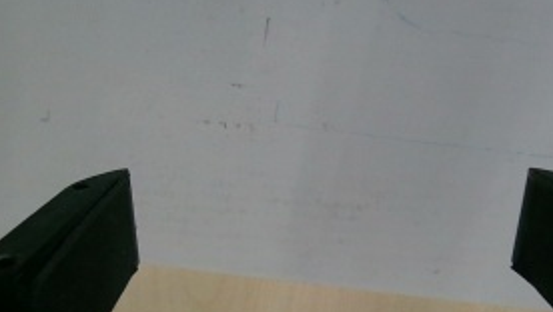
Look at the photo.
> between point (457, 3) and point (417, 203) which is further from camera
Of point (457, 3) and point (417, 203), the more distant from the viewpoint is point (417, 203).
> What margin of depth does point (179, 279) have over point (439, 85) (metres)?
In this image, point (179, 279) is behind point (439, 85) by roughly 0.076 metres.
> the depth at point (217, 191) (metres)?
Point (217, 191) appears at a camera distance of 0.308 metres.
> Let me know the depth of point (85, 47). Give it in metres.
The depth of point (85, 47) is 0.275 metres.
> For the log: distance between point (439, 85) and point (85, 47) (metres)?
Taking depth into account, point (439, 85) and point (85, 47) are 0.226 metres apart.
